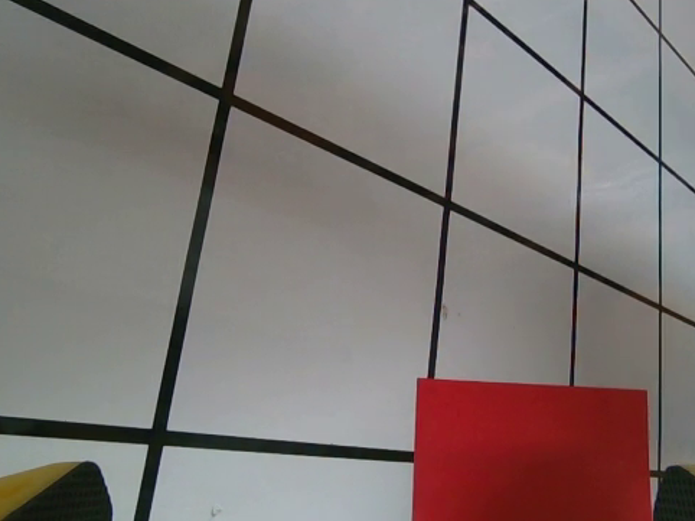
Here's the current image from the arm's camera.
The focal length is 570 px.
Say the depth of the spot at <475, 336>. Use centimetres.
23.3 centimetres
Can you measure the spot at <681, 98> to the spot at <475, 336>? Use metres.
0.303 metres
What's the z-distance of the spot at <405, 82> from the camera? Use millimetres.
227 millimetres
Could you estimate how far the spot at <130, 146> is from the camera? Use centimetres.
15.6 centimetres
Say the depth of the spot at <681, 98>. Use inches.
16.2 inches
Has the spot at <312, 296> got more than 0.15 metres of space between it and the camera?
yes
